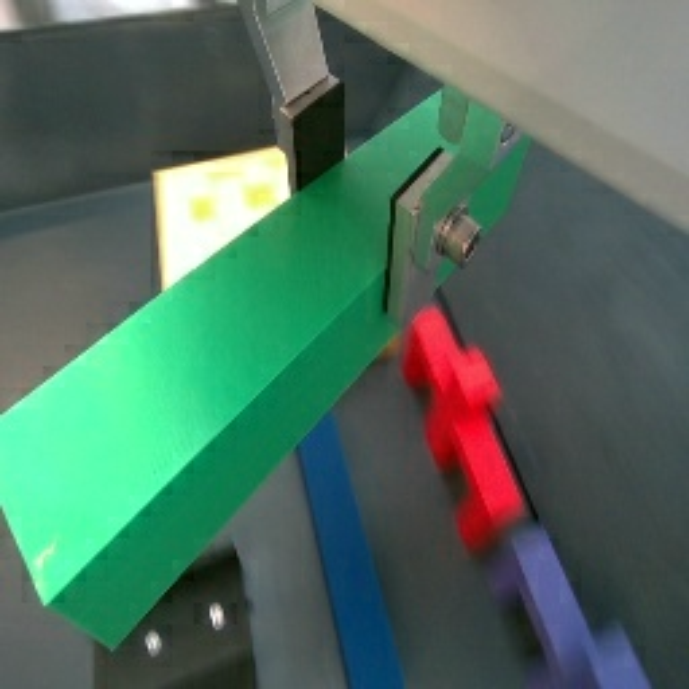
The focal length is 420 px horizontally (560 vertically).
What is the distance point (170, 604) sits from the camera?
1.134 feet

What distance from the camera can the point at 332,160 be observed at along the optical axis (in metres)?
0.16

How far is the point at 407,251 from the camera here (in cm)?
12.3

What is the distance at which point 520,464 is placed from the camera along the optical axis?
16.32 inches

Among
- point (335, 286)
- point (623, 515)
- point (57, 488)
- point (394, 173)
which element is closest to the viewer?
point (57, 488)

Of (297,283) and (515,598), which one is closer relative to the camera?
(297,283)

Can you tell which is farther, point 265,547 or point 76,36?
point 76,36

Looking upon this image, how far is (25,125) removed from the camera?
496mm

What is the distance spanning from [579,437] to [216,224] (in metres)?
0.41

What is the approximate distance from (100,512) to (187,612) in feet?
0.96

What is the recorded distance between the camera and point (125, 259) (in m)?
0.52

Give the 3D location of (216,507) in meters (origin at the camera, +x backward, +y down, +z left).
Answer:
(-0.114, 0.033, 0.033)

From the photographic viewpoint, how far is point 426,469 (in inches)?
16.44

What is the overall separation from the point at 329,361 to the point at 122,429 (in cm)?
5.8

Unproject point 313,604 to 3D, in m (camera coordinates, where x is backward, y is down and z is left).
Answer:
(-0.358, 0.167, 0.020)

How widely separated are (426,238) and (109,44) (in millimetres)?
518

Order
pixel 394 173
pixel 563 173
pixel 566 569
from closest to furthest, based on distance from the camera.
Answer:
pixel 394 173, pixel 566 569, pixel 563 173

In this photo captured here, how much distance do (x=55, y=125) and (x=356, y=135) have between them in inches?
15.63

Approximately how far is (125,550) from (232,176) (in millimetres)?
467

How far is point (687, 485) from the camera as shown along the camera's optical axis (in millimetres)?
321

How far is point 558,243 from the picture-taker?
419 millimetres

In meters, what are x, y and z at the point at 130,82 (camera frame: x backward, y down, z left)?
(-0.505, -0.239, 0.251)

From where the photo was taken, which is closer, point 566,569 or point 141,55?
point 566,569
